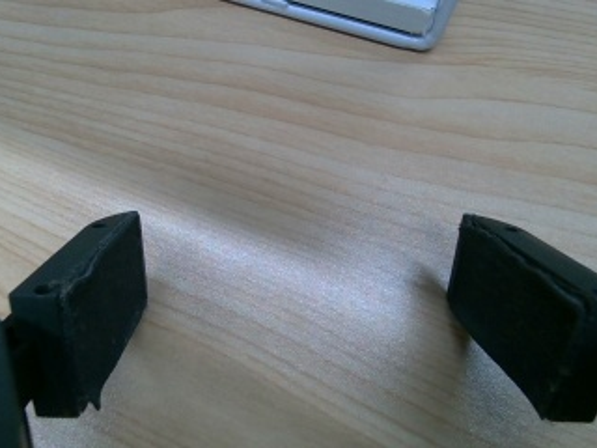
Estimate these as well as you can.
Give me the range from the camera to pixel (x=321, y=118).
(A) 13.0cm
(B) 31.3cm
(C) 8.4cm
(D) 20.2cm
A
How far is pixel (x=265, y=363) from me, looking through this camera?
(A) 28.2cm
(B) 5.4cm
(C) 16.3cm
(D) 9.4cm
D
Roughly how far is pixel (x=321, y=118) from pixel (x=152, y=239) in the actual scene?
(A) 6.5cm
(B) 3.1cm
A
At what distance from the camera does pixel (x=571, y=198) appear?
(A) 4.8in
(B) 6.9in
A
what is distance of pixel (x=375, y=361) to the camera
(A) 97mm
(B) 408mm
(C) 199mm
A
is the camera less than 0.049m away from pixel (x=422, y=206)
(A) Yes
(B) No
B
